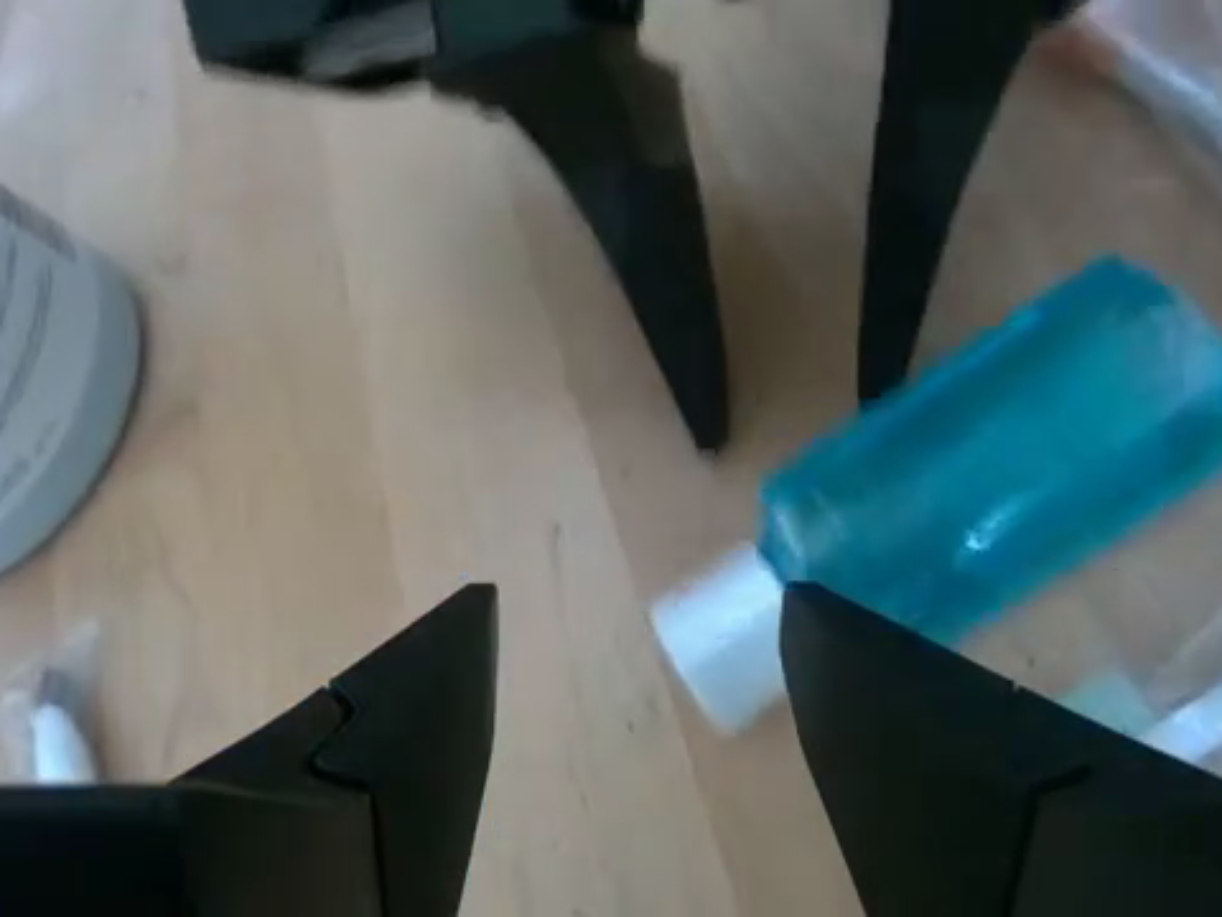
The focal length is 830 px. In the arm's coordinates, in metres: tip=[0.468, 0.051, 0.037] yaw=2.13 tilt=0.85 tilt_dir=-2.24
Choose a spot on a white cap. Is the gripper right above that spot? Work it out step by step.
White cap: pixel (719, 638)
Going straight down, the gripper lands at: (681, 650)
Gap right in the image ≈ 0.007 m
Gap up in the image ≈ 0.002 m
Image right, in the arm's axes = (cos(yaw), sin(yaw)) = (cos(2.13), sin(2.13)) = (-0.531, 0.848)
Image up, in the arm's axes = (-sin(yaw), cos(yaw)) = (-0.848, -0.531)
Move = gap right × image right + gap up × image up = 0.007 × (-0.531, 0.848) + 0.002 × (-0.848, -0.531) = (-0.005, 0.005) m
New position = tip + move = (0.468, 0.051) + (-0.005, 0.005) = (0.463, 0.056) m
Length of the move = √((-0.005)² + 0.005²) = 0.007 m
Lined up (within 0.02 m)? 0.007 < 0.02, so yes
